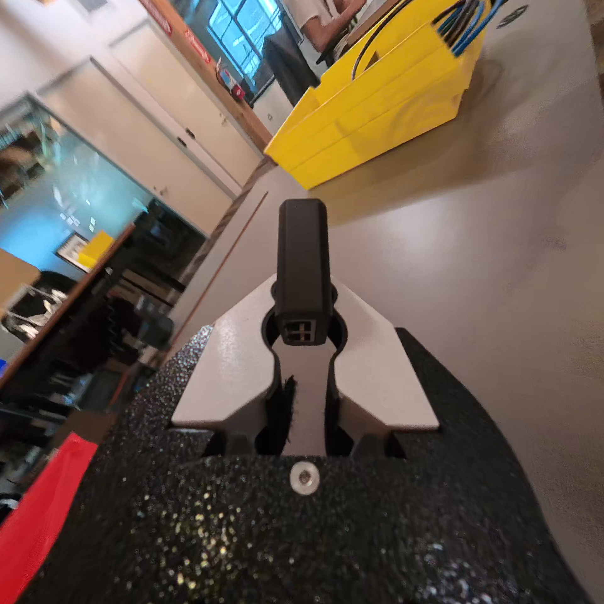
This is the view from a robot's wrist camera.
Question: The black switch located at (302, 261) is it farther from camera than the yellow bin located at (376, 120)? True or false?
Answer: False

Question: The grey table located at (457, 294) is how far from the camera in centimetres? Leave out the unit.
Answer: 18.2

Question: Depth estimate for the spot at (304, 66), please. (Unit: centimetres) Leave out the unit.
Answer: 162.6

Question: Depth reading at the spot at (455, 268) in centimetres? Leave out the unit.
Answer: 19.5

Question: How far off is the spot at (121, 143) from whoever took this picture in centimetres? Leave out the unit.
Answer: 344.8

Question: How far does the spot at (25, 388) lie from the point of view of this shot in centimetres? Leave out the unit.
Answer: 124.5

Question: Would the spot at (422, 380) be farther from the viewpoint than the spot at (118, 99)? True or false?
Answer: False

